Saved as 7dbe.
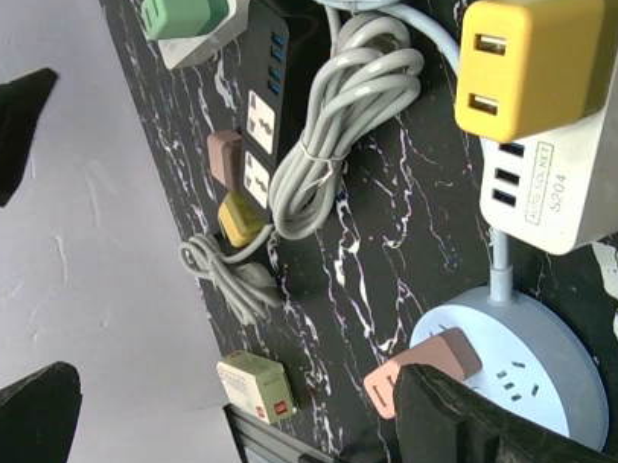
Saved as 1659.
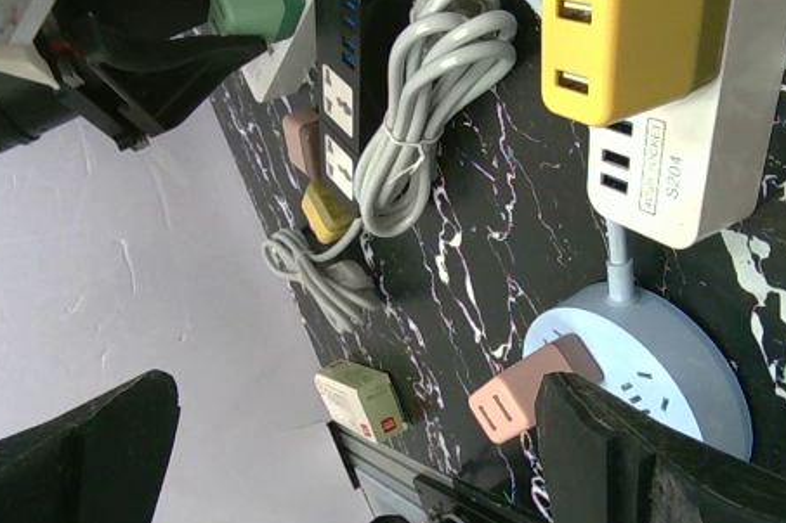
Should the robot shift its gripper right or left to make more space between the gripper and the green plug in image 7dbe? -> right
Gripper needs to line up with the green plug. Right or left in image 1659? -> left
